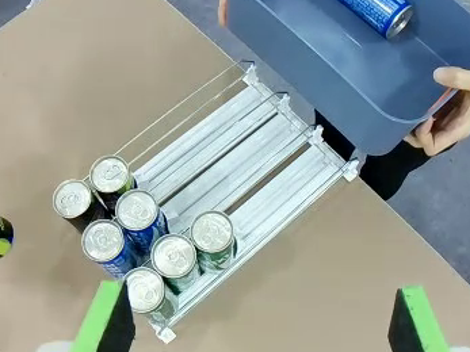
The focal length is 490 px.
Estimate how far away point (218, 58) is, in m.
0.827
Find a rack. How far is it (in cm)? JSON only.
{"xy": [232, 150], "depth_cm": 74.9}
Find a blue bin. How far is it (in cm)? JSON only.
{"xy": [388, 79], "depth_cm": 57.3}
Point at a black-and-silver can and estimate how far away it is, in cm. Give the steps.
Position in the image: (175, 256)
Edge pixels: (161, 274), (193, 247)
Span in pixels = sqrt((193 - 161)^2 + (274 - 247)^2) = 42 px
True span ≈ 4.8 cm
Distance = focal length * true span / span in pixels = 490 * 4.8 / 42 = 56.0 cm
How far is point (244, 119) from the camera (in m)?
0.772
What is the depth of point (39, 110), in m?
0.777
